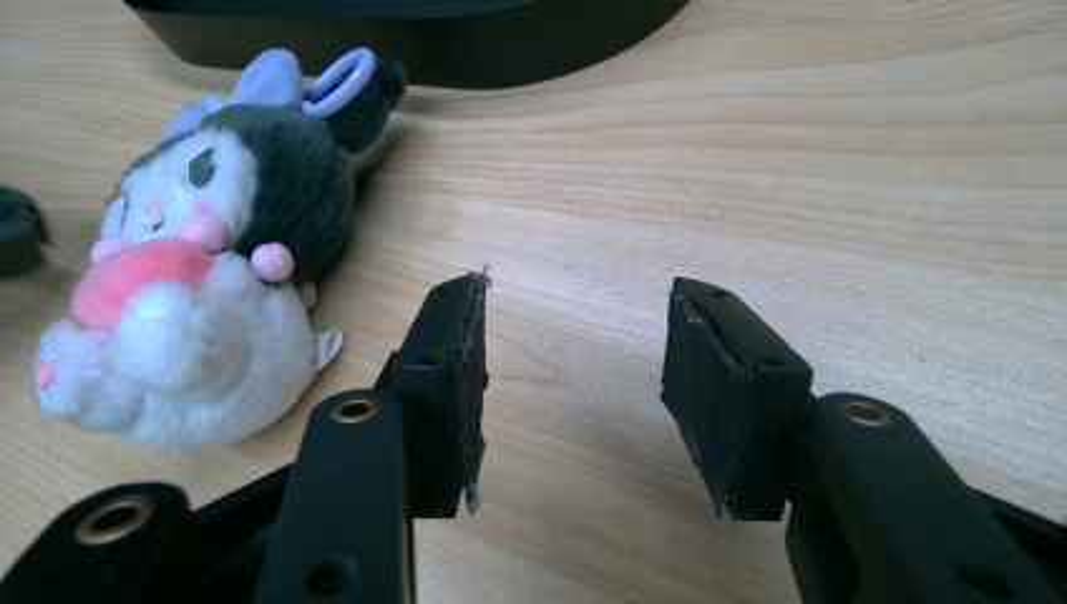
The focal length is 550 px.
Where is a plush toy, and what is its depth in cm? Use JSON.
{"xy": [174, 361], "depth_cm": 11.2}
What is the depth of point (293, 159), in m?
0.147
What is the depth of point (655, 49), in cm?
18.7
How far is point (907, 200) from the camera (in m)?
0.137
